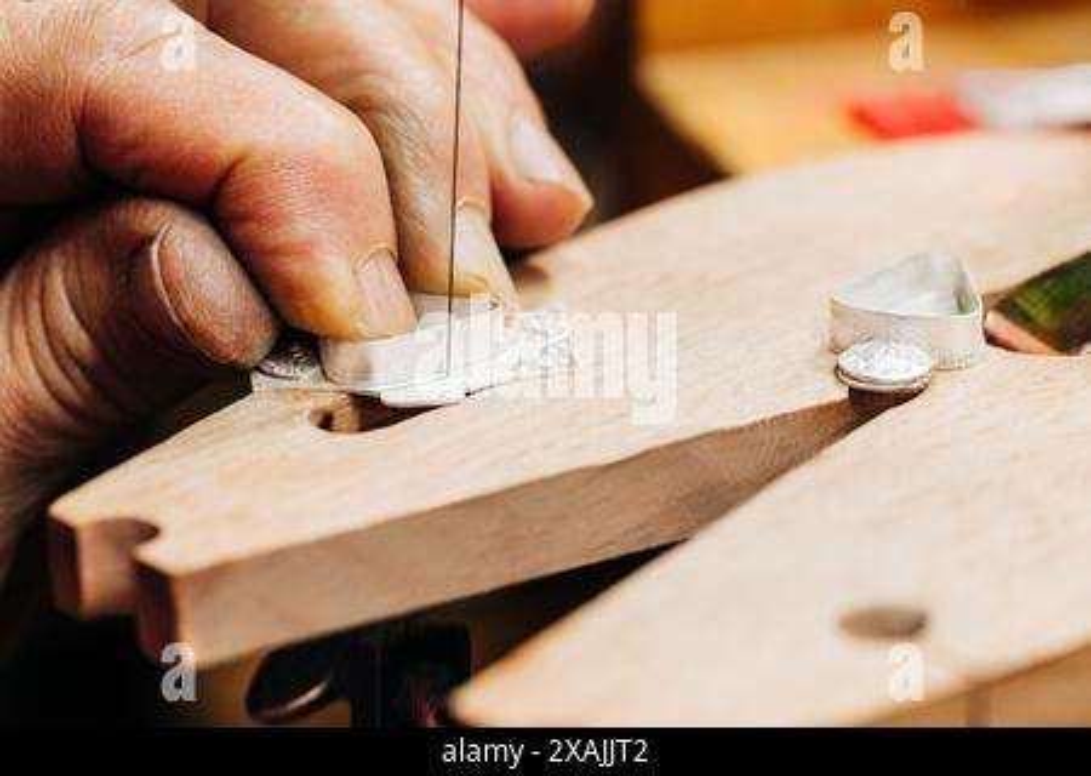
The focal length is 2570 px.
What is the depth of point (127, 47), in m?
0.345
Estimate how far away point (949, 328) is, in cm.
33.8
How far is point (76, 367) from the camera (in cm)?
35.1
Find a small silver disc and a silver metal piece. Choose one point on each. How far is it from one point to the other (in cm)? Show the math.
Small silver disc: pixel (886, 367), depth ≈ 33.5 cm
Silver metal piece: pixel (427, 360), depth ≈ 34.1 cm
Offset in the image plane ≈ 6.0 cm
Depth offset = 34.1 - 33.5 = 0.6 cm
Straight-line distance = √(offset in the image plane² + depth offset²) = √(6.0² + 0.6²) = 6.0 cm
